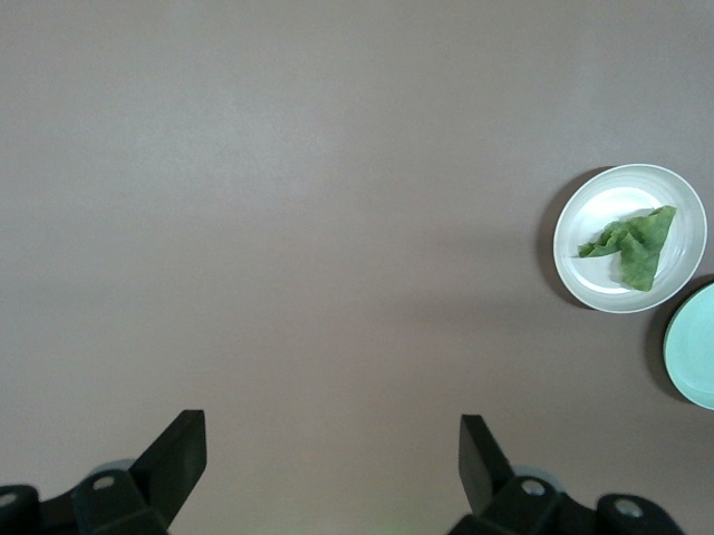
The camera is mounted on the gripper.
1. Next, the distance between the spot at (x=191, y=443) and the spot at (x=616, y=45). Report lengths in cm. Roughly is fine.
Around 65 centimetres.
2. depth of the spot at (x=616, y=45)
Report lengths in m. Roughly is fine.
0.54 metres.
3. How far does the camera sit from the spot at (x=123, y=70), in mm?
Maybe 560 millimetres.
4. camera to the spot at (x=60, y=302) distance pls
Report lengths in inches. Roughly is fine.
24 inches.
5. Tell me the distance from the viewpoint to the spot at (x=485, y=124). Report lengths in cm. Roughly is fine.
The camera is 56 centimetres from the spot at (x=485, y=124).
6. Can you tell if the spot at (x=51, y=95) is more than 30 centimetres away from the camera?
Yes
